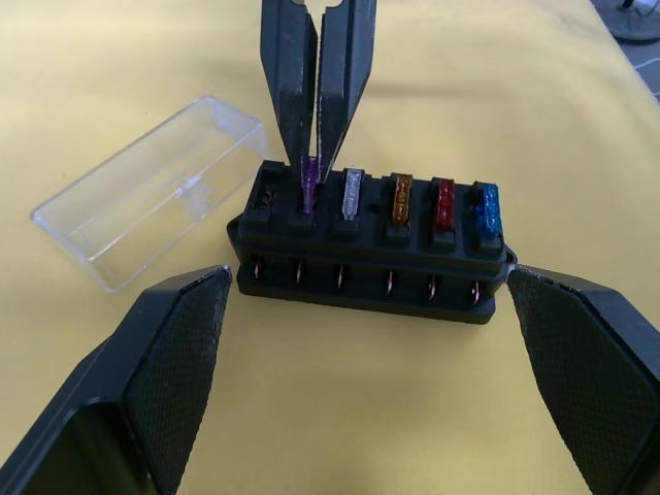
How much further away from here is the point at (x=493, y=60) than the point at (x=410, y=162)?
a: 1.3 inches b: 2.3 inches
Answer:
b: 2.3 inches
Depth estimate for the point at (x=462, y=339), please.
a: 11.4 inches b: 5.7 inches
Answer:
b: 5.7 inches
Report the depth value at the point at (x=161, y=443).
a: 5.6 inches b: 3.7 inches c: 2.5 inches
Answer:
c: 2.5 inches
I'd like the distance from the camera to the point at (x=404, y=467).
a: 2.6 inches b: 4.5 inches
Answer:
b: 4.5 inches
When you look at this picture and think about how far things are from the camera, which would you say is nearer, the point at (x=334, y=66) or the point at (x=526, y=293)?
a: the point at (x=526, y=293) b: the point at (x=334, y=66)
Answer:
a: the point at (x=526, y=293)
